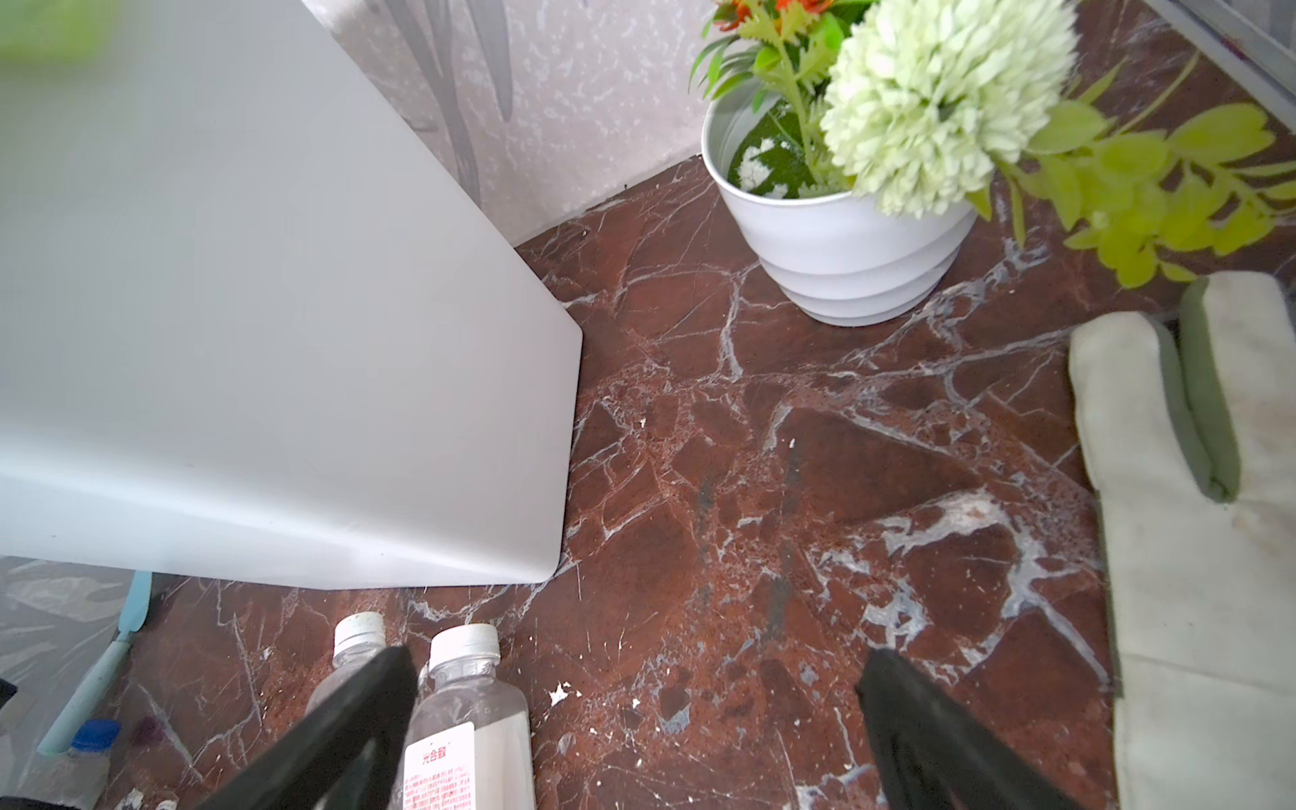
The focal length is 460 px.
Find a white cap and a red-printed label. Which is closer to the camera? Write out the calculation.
White cap: pixel (474, 639), depth ≈ 27.3 cm
Red-printed label: pixel (439, 757), depth ≈ 23.7 cm
Comparison: 23.7 < 27.3
Closer: red-printed label
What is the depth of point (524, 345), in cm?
30.3
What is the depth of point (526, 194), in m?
0.486
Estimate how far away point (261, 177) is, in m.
0.169
